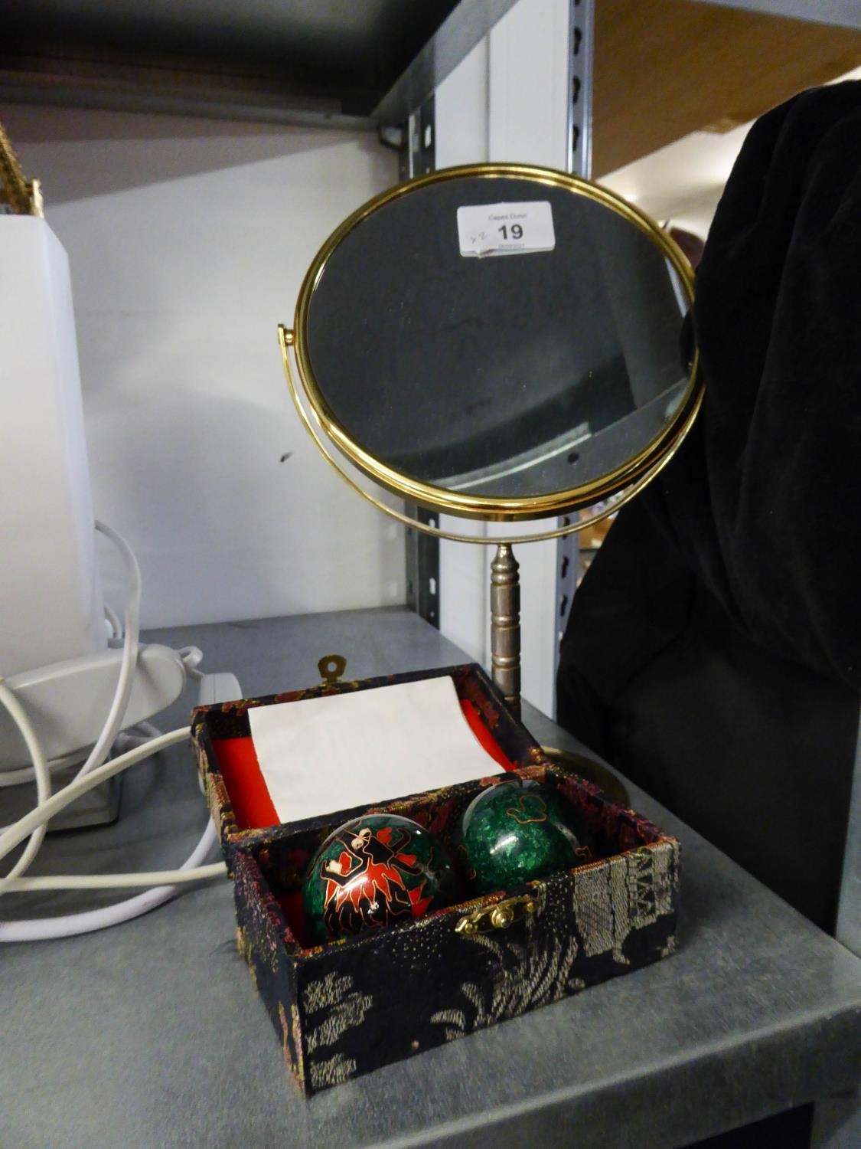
Camera-to-decorative fabric box near (x=443, y=944) range? -> 25.8 centimetres.
What distance separates the white paper insert in box near (x=365, y=747) from the camera? -> 37.2 centimetres.
What's the distance from my viewpoint to the brass clasp on box near (x=497, y=916)? -> 26.0 centimetres.
Is the brass mirror stand near (x=490, y=371) out past 24 centimetres from the camera? Reply YES or NO. -> YES.
